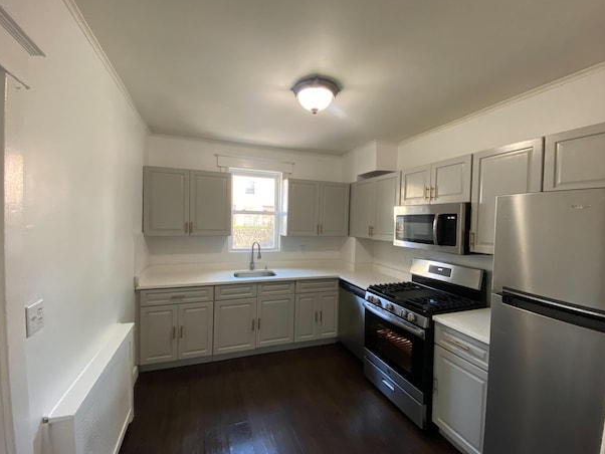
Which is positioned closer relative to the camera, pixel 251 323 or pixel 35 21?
pixel 35 21

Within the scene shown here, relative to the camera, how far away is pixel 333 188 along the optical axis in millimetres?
3676

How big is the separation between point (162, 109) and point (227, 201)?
114cm

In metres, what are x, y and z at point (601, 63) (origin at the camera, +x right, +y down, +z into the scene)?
(1.78, -0.97, 1.63)

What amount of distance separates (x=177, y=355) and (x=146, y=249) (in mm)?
1225

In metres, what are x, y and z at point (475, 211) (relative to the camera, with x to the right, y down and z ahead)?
(1.31, -0.12, 2.06)

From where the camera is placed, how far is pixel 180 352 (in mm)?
2714

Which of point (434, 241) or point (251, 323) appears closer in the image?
point (434, 241)

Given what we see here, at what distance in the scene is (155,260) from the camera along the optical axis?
10.5 ft

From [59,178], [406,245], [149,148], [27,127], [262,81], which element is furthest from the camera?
[149,148]

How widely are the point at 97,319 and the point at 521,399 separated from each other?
2.38m

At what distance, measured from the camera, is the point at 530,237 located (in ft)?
4.46

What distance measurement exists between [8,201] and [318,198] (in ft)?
9.82

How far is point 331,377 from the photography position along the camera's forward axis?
267 centimetres

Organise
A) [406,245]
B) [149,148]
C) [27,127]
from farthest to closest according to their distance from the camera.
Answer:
1. [149,148]
2. [406,245]
3. [27,127]

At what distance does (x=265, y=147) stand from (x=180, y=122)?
1121 millimetres

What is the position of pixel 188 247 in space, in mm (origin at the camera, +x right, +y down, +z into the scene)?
(-1404, 254, 3328)

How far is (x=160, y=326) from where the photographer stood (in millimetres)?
2645

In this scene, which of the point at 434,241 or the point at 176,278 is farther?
the point at 176,278

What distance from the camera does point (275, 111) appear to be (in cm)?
246

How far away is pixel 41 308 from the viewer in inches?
41.4

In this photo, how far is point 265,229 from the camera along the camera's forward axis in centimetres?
377

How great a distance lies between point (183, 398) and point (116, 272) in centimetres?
122
